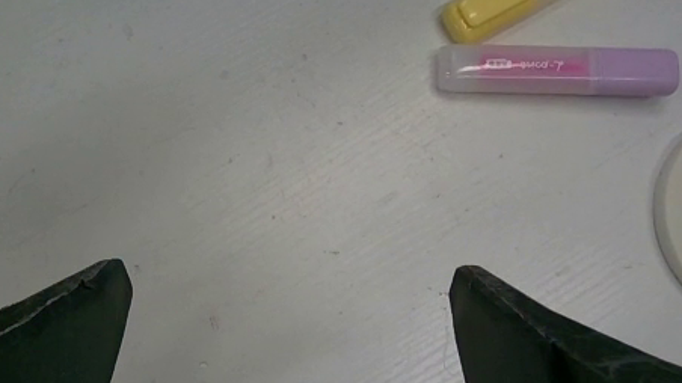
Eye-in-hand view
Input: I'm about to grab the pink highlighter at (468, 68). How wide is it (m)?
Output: 0.022m
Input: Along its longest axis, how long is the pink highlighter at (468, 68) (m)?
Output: 0.117m
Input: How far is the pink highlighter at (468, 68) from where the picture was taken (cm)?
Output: 28.9cm
